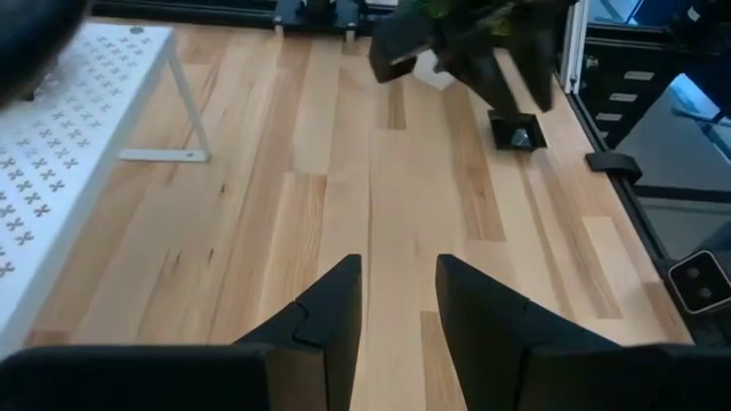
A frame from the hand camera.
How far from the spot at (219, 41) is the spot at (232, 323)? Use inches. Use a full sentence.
The spot at (219, 41) lies at a distance from the spot at (232, 323) of about 17.0 in.
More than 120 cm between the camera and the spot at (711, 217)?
Yes
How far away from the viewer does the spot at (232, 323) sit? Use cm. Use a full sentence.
The depth of the spot at (232, 323) is 28.8 cm.
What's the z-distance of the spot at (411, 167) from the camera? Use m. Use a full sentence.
The spot at (411, 167) appears at a camera distance of 0.407 m.
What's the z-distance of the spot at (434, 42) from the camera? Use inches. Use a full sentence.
The distance from the camera to the spot at (434, 42) is 10.3 in.
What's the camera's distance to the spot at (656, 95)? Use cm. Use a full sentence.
The range from the camera to the spot at (656, 95) is 63.8 cm.
